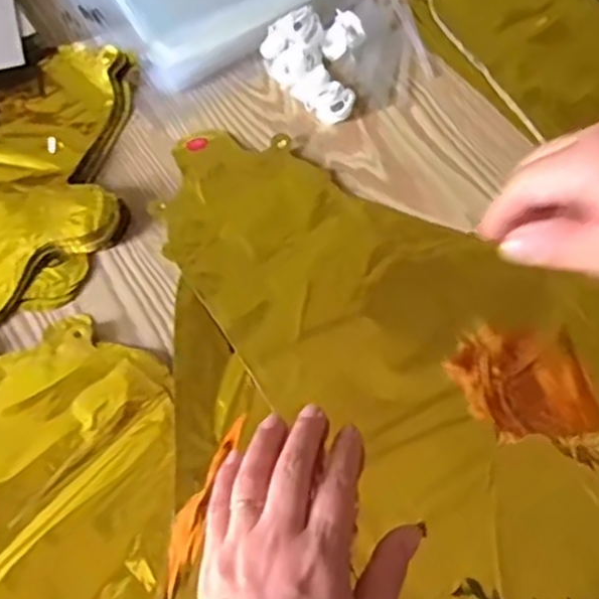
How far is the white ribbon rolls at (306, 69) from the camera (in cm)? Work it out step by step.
Opposite edges: (310, 6), (310, 113)
Real span ≈ 7.8 cm
Apparent span = 113 - 6 = 107 px
Focal length ≈ 700 px
Depth = focal length × real span / apparent span = 700 × 7.8 / 107 = 51.0 cm
